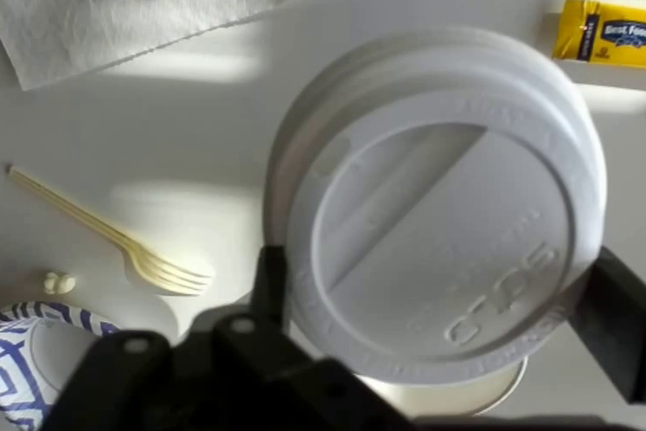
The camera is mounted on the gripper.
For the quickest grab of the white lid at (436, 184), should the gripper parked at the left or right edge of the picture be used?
right
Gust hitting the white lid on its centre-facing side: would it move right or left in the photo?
right
